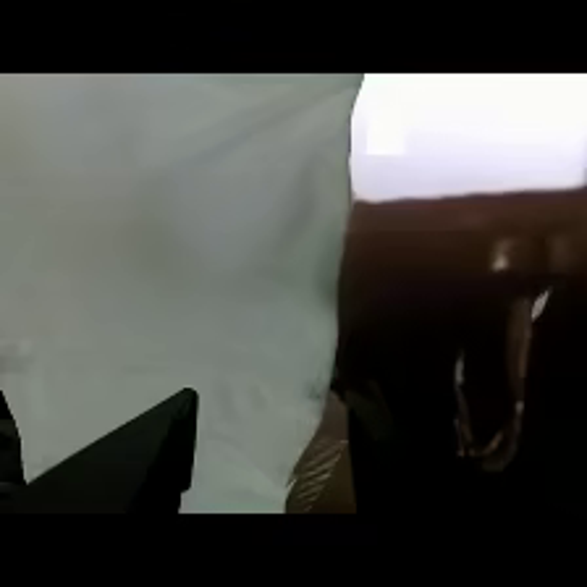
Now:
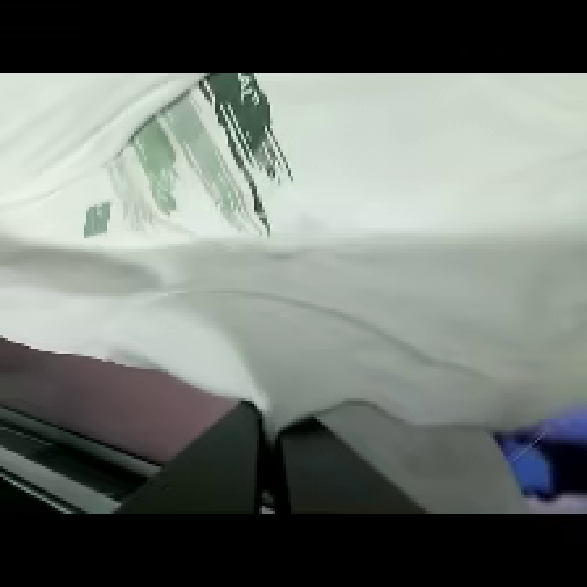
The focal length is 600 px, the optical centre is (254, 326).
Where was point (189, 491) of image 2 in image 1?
on the gripper
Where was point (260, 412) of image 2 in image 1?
on the gripper
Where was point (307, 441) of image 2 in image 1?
on the gripper
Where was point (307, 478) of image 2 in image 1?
on the gripper
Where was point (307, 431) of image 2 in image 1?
on the gripper
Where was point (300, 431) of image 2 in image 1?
on the gripper
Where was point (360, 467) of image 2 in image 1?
on the gripper
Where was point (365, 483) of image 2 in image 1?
on the gripper
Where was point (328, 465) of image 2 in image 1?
on the gripper
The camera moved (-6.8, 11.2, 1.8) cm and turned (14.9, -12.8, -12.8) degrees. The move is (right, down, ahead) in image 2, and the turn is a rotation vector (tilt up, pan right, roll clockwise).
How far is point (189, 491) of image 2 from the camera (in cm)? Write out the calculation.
In image 1: it moves with the camera, so can't triangulate
Estimated depth ~ 10.6 cm
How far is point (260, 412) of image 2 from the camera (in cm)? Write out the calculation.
In image 1: it moves with the camera, so can't triangulate
Estimated depth ~ 14.6 cm
